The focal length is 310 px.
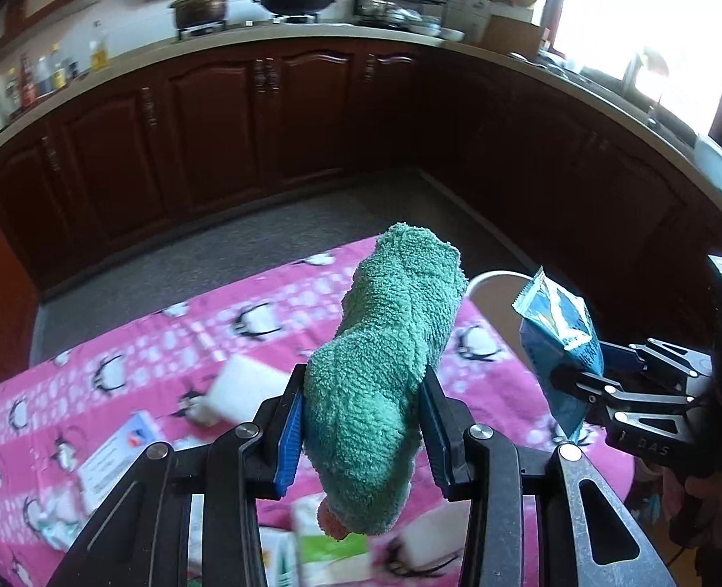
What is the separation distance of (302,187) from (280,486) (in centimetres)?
137.1

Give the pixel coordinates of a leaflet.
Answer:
(118,454)

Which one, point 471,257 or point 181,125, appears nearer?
point 181,125

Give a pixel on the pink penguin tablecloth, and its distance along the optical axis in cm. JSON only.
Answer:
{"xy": [133, 374], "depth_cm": 25.6}

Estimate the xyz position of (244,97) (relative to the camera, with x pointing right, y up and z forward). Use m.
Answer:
(-0.408, 0.689, 0.869)

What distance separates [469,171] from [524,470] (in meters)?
1.431

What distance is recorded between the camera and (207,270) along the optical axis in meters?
1.054

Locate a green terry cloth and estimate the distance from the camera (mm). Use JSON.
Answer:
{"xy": [392, 354], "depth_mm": 106}

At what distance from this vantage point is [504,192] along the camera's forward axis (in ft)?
3.798

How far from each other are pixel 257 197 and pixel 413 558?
4.293 feet

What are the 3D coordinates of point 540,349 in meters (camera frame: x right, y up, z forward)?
(0.116, -0.036, 0.173)

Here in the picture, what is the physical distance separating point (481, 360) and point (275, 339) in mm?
218

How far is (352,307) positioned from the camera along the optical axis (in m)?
0.130

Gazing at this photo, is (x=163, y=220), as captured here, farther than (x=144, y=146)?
Yes

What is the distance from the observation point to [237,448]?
6.6 centimetres

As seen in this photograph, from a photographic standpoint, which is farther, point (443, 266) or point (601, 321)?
point (601, 321)

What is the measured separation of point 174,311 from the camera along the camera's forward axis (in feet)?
1.034

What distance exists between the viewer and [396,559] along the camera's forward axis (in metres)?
0.179

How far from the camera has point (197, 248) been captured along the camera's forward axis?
112.0 cm

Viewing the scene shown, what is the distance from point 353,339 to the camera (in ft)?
0.365
